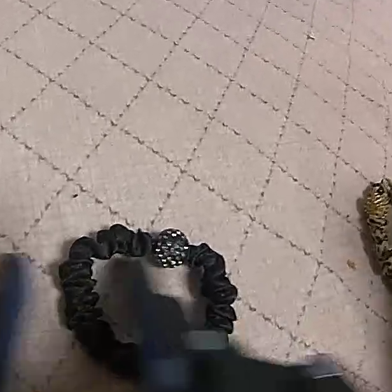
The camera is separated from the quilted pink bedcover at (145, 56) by 185 millimetres.
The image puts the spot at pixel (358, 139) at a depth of 213 millimetres.
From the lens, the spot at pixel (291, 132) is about 195 millimetres away.
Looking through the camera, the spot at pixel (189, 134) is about 171 millimetres away.
